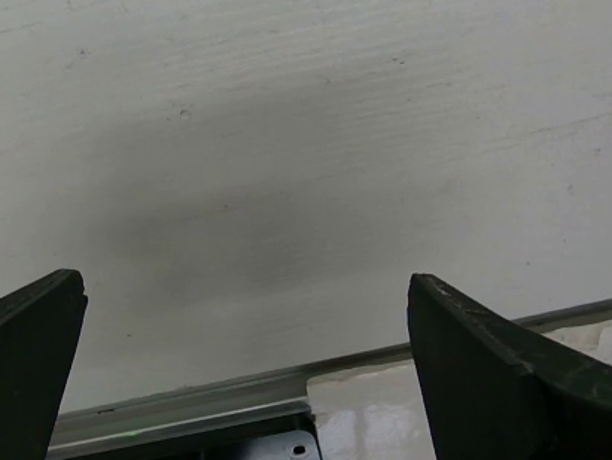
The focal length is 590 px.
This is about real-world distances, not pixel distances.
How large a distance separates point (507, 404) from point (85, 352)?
0.223 m

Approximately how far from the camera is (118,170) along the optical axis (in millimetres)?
227

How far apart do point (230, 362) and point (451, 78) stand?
0.161m

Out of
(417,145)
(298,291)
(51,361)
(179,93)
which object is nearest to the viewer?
(51,361)

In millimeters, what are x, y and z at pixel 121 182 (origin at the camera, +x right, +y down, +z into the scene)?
(-74, -19, 230)

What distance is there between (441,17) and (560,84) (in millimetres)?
56

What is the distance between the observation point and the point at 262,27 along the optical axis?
208mm

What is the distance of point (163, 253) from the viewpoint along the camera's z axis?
0.811ft

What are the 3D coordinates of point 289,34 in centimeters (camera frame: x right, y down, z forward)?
(-0.6, -7.1, 21.0)

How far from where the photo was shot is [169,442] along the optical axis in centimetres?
29.7

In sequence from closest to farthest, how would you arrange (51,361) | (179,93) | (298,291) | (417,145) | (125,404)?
(51,361)
(179,93)
(417,145)
(298,291)
(125,404)

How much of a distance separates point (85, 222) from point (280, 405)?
0.134 metres

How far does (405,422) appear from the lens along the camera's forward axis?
302mm

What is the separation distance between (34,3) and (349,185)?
0.444 feet

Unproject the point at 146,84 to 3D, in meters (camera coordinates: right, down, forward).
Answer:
(-0.059, -0.054, 0.213)

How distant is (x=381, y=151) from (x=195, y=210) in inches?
3.12

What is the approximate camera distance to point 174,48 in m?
0.208

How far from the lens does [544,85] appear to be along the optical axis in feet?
0.756

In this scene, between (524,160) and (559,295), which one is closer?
(524,160)

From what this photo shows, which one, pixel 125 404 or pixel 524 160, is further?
pixel 125 404

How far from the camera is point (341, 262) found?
259mm

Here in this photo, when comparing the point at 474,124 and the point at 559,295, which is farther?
the point at 559,295

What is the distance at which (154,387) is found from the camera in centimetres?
28.2
